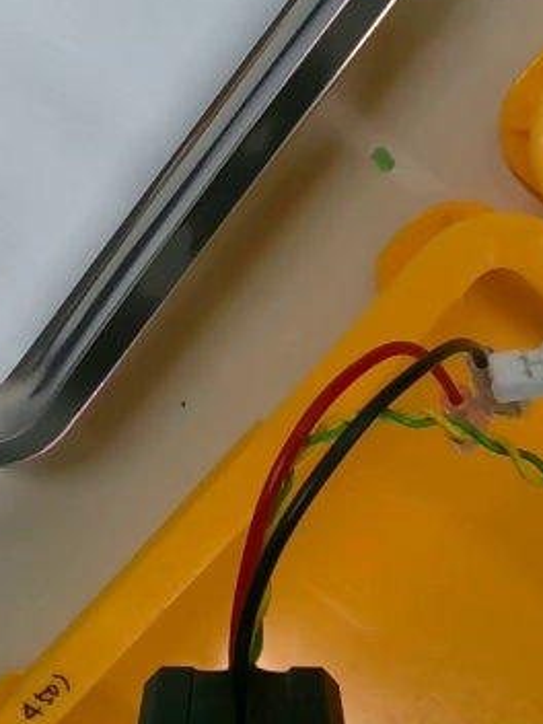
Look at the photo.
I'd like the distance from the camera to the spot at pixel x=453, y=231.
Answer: 0.204 m
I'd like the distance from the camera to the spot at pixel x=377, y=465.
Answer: 0.297 m
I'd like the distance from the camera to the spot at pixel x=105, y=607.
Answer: 0.246 m
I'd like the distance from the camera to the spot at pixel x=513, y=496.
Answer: 0.299 m
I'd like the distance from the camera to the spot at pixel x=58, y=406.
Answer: 0.263 m
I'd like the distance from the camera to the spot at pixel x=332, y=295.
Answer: 0.280 m
